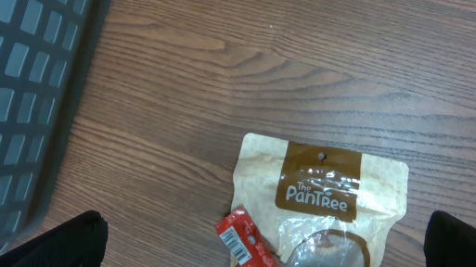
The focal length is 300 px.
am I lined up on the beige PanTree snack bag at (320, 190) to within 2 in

No

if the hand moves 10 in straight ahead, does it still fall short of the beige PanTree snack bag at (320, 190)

No

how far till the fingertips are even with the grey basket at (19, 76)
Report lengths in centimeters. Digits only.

15.8

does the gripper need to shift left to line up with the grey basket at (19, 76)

Yes

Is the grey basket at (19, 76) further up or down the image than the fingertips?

Up

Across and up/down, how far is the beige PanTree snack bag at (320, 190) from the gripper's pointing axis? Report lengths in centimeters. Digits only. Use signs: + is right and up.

5.5, -10.6

